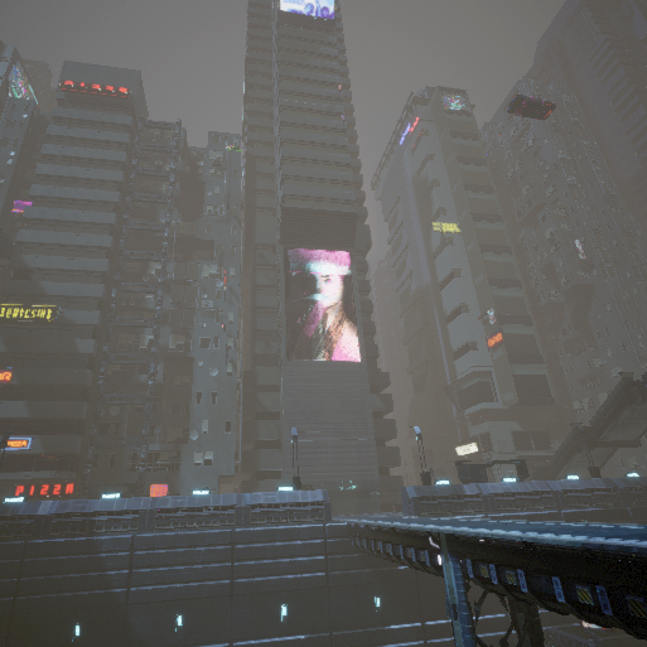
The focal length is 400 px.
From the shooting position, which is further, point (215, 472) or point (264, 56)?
point (264, 56)

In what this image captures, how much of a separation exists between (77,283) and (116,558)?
27.3m

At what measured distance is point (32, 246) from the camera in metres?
40.2

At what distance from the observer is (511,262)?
63.8m

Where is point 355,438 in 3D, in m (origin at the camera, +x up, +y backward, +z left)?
(-11.66, -40.70, -3.08)

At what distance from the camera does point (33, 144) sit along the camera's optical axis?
48.4 meters

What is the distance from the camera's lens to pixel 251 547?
24906 mm

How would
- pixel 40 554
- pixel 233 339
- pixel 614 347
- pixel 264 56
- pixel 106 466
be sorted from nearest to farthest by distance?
pixel 40 554, pixel 106 466, pixel 233 339, pixel 614 347, pixel 264 56

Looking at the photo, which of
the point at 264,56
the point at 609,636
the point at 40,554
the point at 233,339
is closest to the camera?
the point at 40,554

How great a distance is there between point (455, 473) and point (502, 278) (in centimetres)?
3005

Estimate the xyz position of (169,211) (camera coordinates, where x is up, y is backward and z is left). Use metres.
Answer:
(13.08, -46.73, 18.12)

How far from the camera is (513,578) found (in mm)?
11811

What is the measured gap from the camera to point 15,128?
47060mm

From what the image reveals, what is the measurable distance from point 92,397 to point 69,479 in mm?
7576

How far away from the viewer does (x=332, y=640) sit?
2396cm

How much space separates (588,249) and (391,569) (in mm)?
59907

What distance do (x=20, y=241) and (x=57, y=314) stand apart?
377 inches

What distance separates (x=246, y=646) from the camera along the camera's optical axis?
22.7 metres

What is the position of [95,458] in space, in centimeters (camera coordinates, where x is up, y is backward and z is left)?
(-1253, -3594, 2122)

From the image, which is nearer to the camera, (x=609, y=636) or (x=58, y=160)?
(x=609, y=636)

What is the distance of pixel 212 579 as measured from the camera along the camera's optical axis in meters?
23.7

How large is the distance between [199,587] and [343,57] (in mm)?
78837

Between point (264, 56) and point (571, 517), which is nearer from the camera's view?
point (571, 517)
